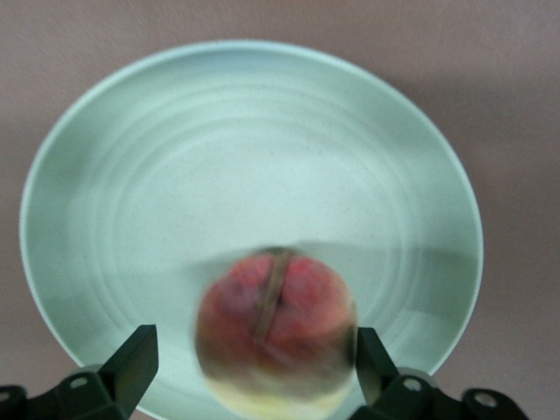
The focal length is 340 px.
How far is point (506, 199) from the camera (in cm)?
17.6
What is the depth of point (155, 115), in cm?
15.7
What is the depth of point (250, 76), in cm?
14.9
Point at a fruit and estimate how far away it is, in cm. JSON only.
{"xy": [275, 343], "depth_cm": 13.9}
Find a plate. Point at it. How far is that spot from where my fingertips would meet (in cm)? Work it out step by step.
Where the fingertips would meet: pixel (259, 334), depth ~ 16.4 cm
Plate: pixel (213, 153), depth ~ 17.0 cm
Ahead = object depth - fingertip depth = 17.0 - 16.4 = 0.6 cm
Right of the fingertips ~ -2.4 cm
Down from the fingertips ~ -8.9 cm
Distance = sqrt(ahead**2 + right**2 + down**2) = sqrt(0.6**2 + (-2.4)**2 + (-8.9)**2) = 9.2 cm
